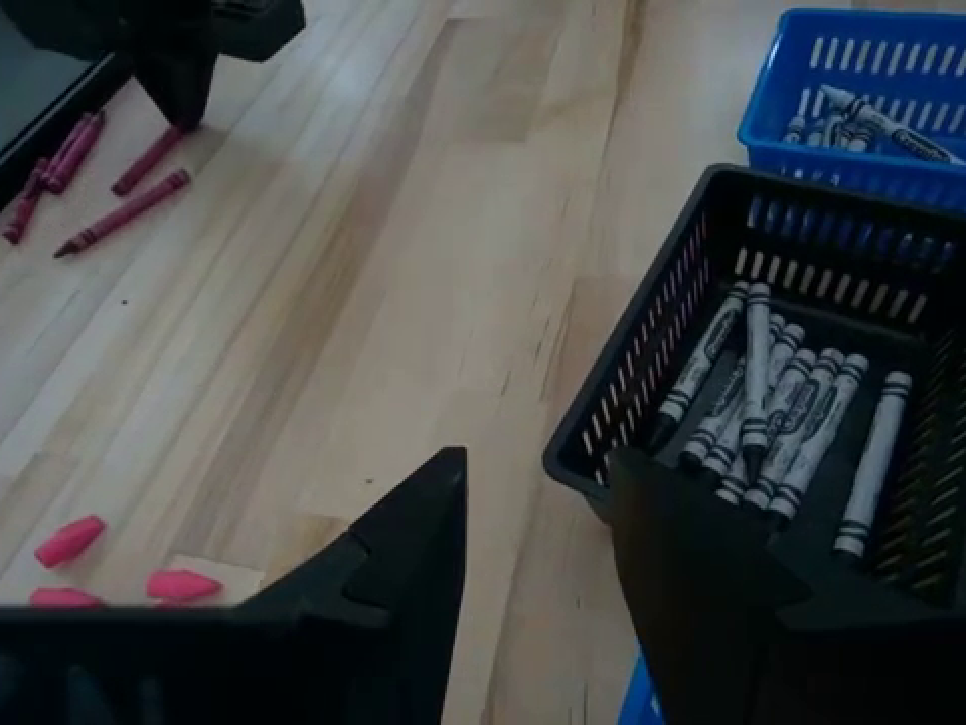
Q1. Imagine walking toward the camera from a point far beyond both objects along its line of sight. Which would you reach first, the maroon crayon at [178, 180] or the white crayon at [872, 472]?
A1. the maroon crayon

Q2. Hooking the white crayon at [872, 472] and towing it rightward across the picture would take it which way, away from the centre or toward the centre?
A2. away from the centre

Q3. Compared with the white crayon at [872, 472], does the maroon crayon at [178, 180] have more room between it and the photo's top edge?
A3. no

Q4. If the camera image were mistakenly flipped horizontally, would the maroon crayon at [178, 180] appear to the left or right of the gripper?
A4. right

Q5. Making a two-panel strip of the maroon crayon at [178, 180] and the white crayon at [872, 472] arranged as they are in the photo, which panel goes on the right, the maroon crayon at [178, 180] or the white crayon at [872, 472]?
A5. the white crayon

